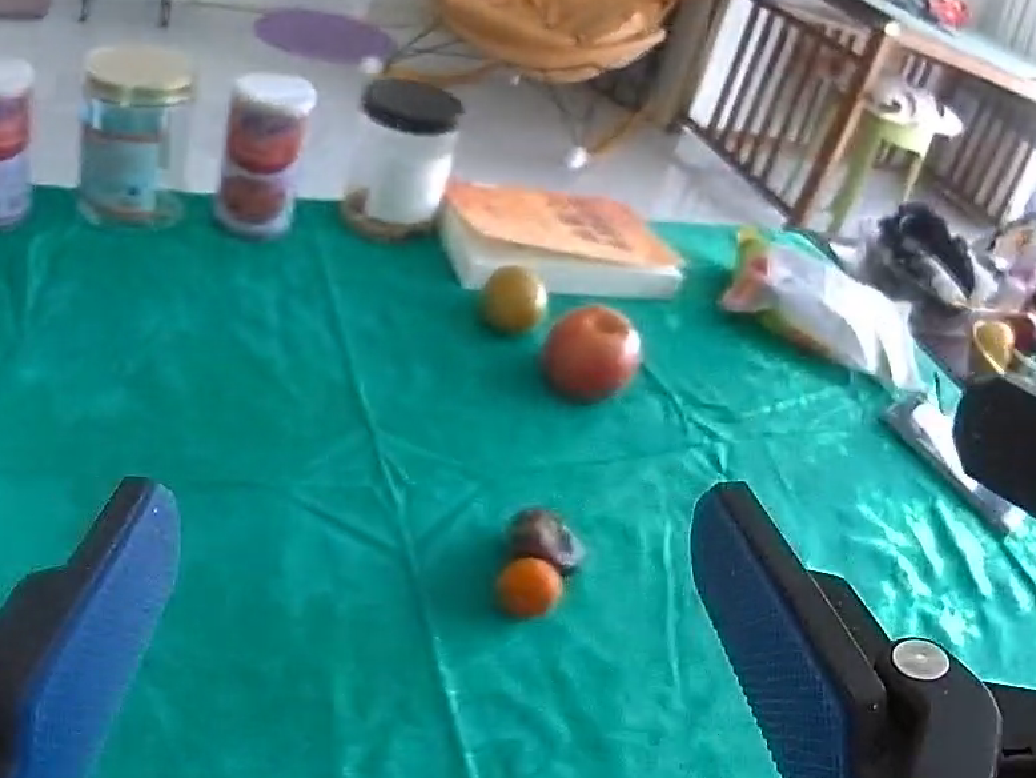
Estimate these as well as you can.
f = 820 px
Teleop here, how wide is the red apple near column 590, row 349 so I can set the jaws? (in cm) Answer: 6.9
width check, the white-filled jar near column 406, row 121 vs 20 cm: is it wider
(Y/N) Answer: N
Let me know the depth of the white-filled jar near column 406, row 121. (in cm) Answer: 63.1
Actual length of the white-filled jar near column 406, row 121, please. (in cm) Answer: 13.0
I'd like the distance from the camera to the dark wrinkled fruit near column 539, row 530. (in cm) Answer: 41.9
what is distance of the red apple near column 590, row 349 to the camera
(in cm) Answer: 54.3
